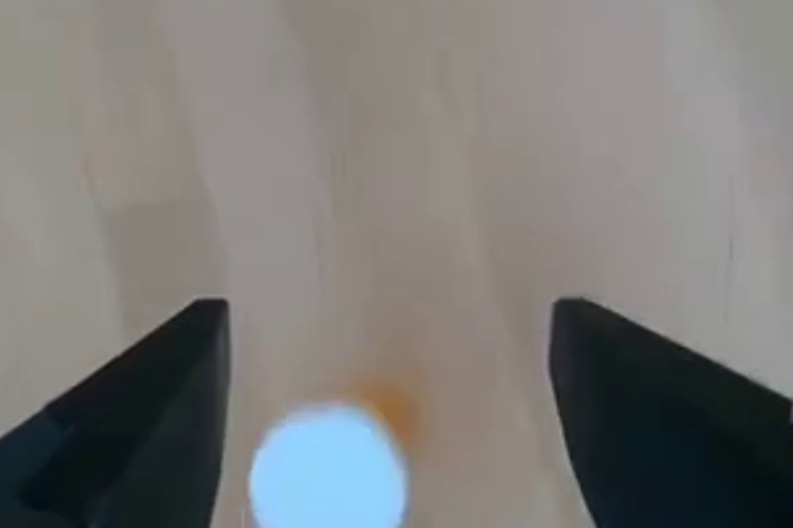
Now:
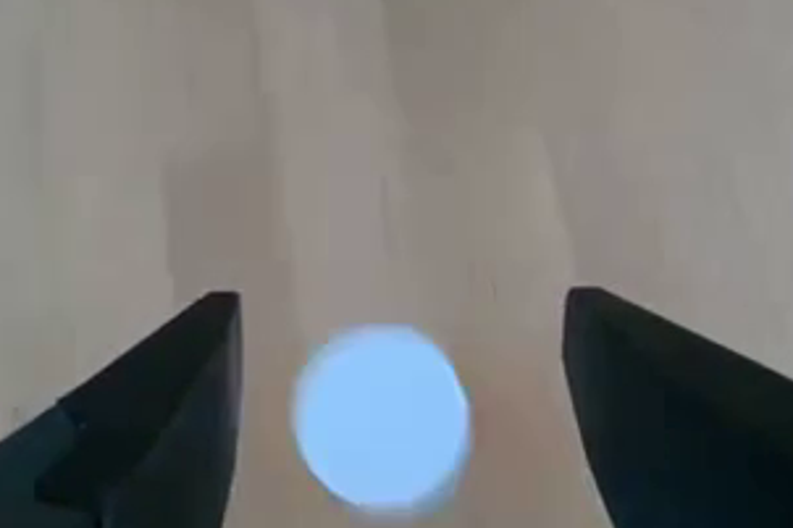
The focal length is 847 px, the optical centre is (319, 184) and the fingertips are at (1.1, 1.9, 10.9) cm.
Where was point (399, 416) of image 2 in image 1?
[343, 485]
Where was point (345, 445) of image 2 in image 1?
[297, 514]
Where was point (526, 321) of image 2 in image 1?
[465, 342]
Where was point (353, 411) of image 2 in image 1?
[301, 483]
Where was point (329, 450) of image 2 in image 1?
[283, 520]
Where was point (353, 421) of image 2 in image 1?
[302, 493]
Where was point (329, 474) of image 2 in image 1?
out of view
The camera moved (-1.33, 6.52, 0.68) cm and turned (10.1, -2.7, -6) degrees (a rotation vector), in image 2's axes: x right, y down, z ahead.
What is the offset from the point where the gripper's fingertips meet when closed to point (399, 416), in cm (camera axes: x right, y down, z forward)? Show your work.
Match in image 1: (343, 485)
Lens distortion: small
Without the rotation = (343, 485) rotated by (-10.1, 2.7, 6) degrees = (344, 670)
Parallax in y = 670 - 416 = 254 px
Pixels from centre = 670 - 184 = 486 px
Depth = (focal length · move down - pixels from centre · move ahead) / parallax = (847 · 6.52 - 486 · 0.68) / 254 = (5522.44 - 330.48) / 254 = 5191.96 / 254 = 20.4 cm
Right of the camera = (x - centre x) · depth / focal length = (399 - 319) · 20.4 / 847 = 1.9 cm
Down from the camera = (y - centre y) · depth / focal length = (416 - 184) · 20.4 / 847 = 5.6 cm
From the fingertips = (right, down, depth) - fingertips = (1.9, 5.6, 20.4) - (1.1, 1.9, 10.9) = (0.8, 3.7, 9.5) cm
Between the fingers? no
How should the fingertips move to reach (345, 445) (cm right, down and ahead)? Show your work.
Match in image 1: (297, 514)
Lens distortion: small
Without the rotation = (297, 514) rotated by (-10.1, 2.7, 6) degrees = (291, 697)
Parallax in y = 697 - 445 = 252 px
Pixels from centre = 697 - 184 = 513 px
Depth = (focal length · move down - pixels from centre · move ahead) / parallax = (847 · 6.52 - 513 · 0.68) / 252 = (5522.44 - 348.84) / 252 = 5173.6 / 252 = 20.5 cm
Right of the camera = (x - centre x) · depth / focal length = (345 - 319) · 20.5 / 847 = 0.6 cm
Down from the camera = (y - centre y) · depth / focal length = (445 - 184) · 20.5 / 847 = 6.3 cm
From the fingertips = (right, down, depth) - fingertips = (0.6, 6.3, 20.5) - (1.1, 1.9, 10.9) = (-0.5, 4.4, 9.6) cm
Between the fingers? no
